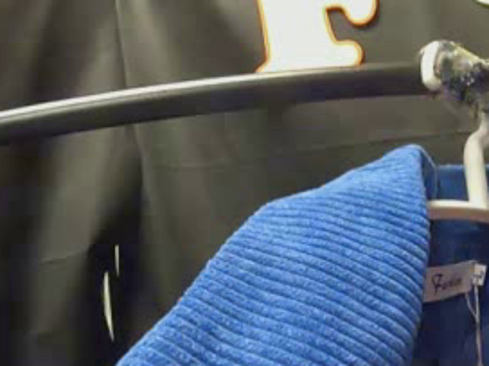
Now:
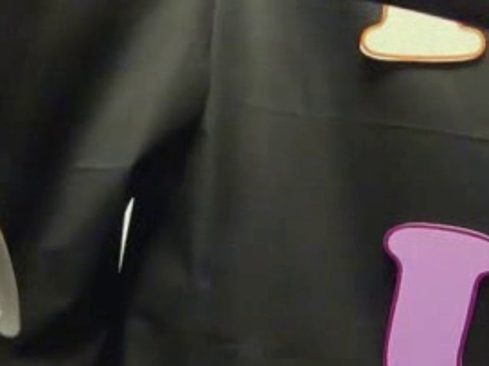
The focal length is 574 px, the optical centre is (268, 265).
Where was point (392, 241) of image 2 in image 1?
hidden
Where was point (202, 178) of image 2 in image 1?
[156, 241]
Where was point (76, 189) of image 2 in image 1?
[46, 280]
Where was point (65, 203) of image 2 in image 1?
[40, 294]
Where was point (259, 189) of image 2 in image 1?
[206, 237]
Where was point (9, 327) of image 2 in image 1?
out of view
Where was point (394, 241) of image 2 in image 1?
hidden
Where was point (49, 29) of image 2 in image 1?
out of view
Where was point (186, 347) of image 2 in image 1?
out of view
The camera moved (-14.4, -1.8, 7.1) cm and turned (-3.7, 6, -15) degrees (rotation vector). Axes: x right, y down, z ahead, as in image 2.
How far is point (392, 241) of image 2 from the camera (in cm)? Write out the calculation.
In image 1: hidden, so can't triangulate
Depth: about 69.3 cm
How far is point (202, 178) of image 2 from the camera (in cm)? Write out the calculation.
In image 1: (156, 241)
Lens distortion: too large to triangulate
Depth: about 76.6 cm
